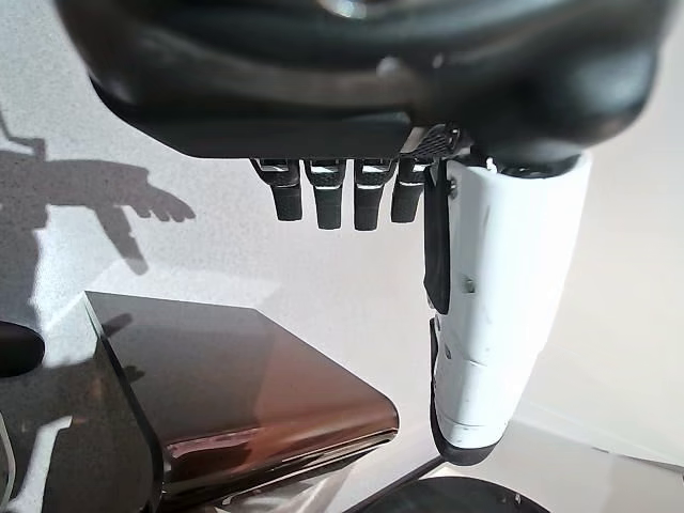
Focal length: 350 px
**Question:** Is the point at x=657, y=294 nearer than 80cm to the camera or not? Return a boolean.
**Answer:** False

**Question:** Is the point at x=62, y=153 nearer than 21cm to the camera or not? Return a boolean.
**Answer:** False

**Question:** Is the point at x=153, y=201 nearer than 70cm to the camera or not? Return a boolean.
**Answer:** True

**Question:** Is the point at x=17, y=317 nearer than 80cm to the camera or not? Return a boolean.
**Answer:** True

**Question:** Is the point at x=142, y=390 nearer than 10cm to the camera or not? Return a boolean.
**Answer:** False

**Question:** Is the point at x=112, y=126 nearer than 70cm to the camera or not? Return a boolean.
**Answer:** True

